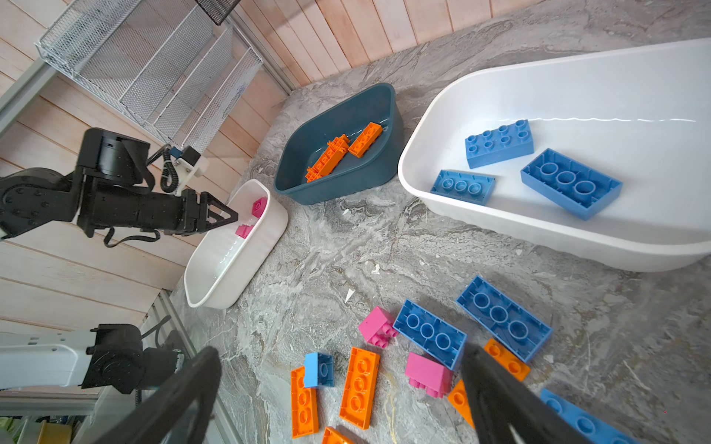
**Question:** Which side should I shove the white tub located at (618,108) from, right or left, so it slides out of the frame across the closer side edge?
**Answer:** left

**Question:** If x runs from the photo's left edge rightward, is the orange brick located at (356,404)'s x minus the stray blue brick located at (512,324)'s x positive?
**Answer:** no

**Question:** Of the left or right border of the picture, which does the white tub located at (618,108) sit away from?
**Answer:** left

**Question:** After a horizontal flip of the picture, which one should I tell a viewer is the rightmost, the orange brick located at (356,404) or the stray blue brick located at (512,324)?
**Answer:** the orange brick

